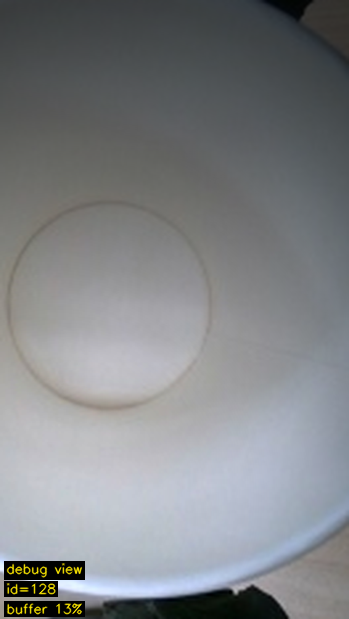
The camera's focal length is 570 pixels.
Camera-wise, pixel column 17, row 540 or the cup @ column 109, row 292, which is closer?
Looks like pixel column 17, row 540.
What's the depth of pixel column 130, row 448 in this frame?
The camera is 9.2 centimeters from pixel column 130, row 448.
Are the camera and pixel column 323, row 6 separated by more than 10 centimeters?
yes
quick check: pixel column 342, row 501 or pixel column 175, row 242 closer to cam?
It looks like pixel column 342, row 501 is nearer.
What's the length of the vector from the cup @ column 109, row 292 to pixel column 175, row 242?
Approximately 1.6 centimeters.
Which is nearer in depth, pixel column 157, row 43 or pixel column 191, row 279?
The closer one is pixel column 157, row 43.
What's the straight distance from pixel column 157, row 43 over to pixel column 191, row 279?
I'd say 4.8 centimeters.
